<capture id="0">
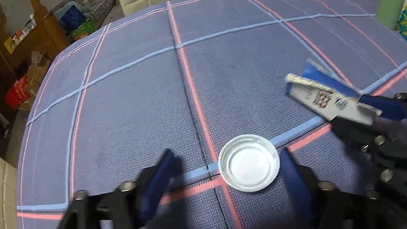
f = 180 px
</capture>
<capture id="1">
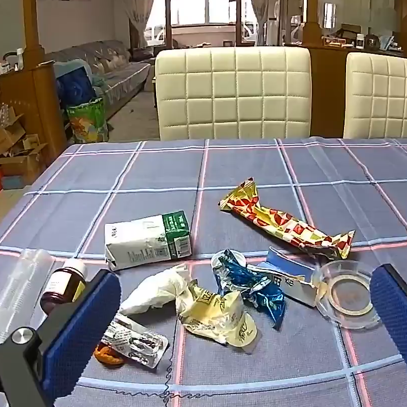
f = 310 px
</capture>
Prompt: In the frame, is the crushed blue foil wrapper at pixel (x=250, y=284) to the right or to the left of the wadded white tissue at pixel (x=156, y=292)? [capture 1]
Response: Right.

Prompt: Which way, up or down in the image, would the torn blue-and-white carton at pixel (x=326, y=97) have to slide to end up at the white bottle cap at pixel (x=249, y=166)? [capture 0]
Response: Down.

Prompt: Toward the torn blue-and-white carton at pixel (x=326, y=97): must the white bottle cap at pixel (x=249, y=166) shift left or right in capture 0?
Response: Right.

